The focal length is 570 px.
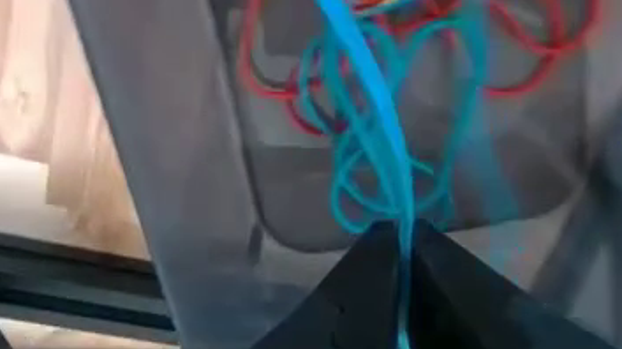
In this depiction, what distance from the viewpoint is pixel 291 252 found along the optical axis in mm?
212

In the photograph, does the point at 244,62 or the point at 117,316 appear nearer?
the point at 244,62

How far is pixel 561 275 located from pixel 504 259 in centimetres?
2.4

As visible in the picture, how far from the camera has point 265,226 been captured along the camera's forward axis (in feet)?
0.679

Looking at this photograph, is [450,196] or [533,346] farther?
[450,196]

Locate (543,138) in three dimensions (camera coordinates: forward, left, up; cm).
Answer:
(19.8, -8.3, 1.3)

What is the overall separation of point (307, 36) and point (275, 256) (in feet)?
0.269

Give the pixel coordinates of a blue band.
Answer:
(353,62)

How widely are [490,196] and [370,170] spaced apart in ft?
0.156

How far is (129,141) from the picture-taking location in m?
0.190

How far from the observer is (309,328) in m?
0.066

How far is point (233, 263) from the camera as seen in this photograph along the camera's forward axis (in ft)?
0.693

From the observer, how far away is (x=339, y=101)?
187 mm

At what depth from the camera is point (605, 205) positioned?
0.199 m

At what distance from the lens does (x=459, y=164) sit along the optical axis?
201 mm

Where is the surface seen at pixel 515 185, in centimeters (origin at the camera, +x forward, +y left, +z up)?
(20.6, -7.6, -0.4)

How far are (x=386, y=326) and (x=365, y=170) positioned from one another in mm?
133

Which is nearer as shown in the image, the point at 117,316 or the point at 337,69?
the point at 337,69
